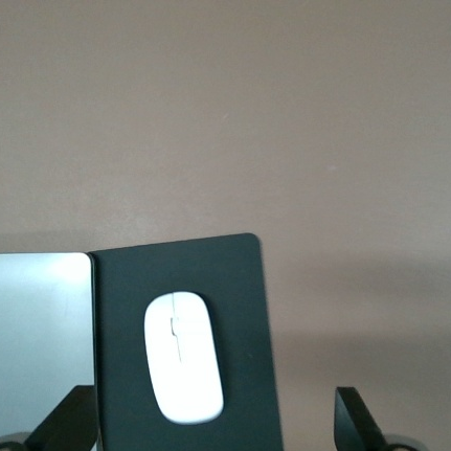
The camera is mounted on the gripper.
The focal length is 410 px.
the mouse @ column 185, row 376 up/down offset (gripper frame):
down 5.7cm
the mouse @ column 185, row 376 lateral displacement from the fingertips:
left 3.7cm
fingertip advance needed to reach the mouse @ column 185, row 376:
17.8cm
